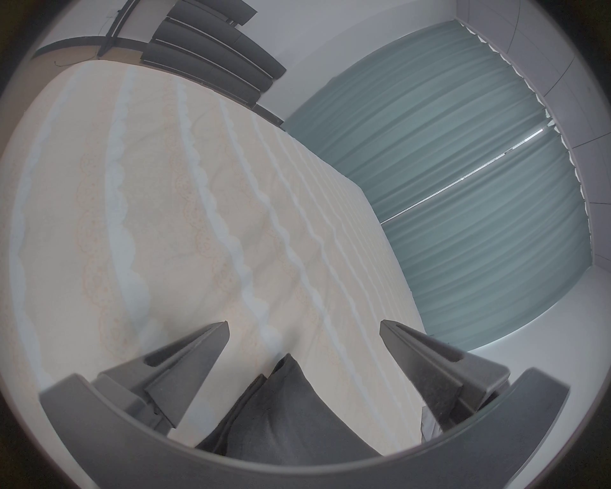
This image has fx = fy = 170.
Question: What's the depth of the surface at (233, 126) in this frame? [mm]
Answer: 214 mm

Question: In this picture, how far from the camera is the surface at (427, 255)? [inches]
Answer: 50.7 in

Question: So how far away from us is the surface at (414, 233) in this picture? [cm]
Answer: 132.0 cm

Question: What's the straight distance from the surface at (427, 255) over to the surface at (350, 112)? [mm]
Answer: 1591 mm

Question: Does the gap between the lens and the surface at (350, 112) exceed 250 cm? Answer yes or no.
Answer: no

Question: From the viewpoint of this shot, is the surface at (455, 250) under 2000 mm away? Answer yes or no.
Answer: yes

